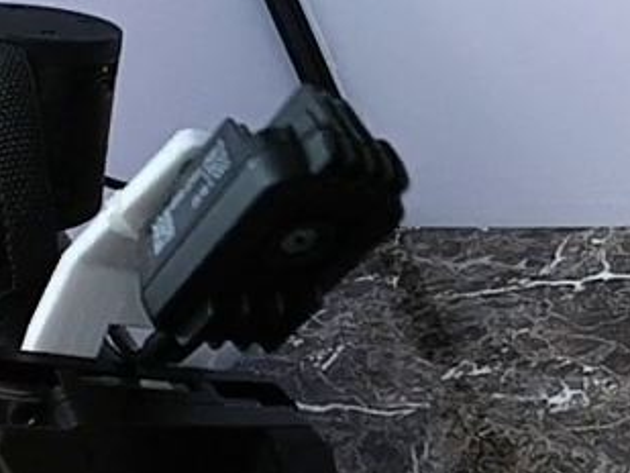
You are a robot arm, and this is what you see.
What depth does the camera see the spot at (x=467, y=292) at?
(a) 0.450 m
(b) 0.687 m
b

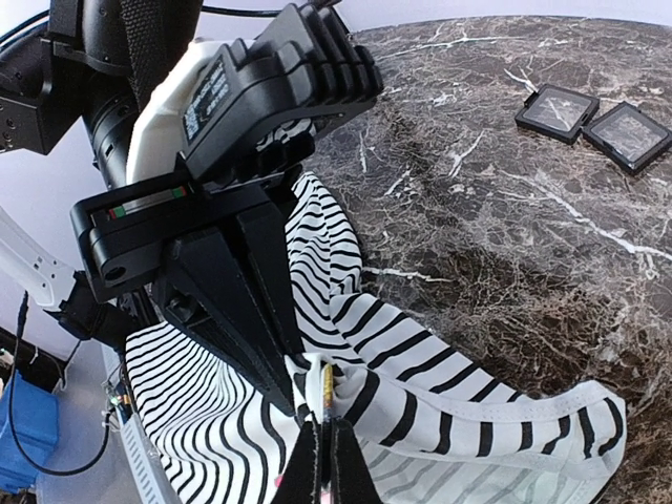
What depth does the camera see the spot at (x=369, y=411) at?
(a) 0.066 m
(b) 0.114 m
b

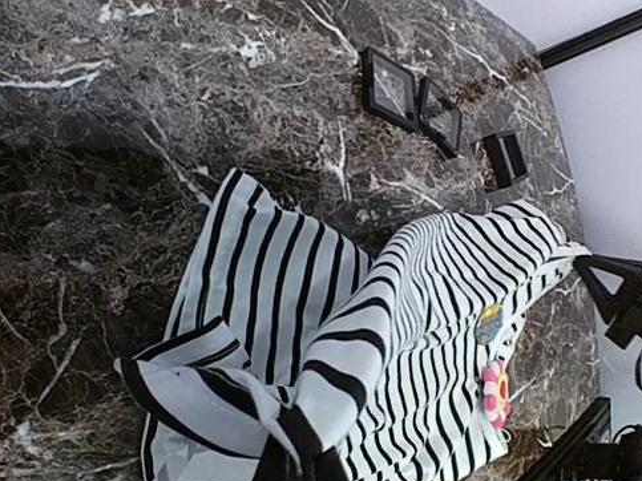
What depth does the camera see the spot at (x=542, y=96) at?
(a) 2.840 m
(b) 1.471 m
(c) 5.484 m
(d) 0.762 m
d

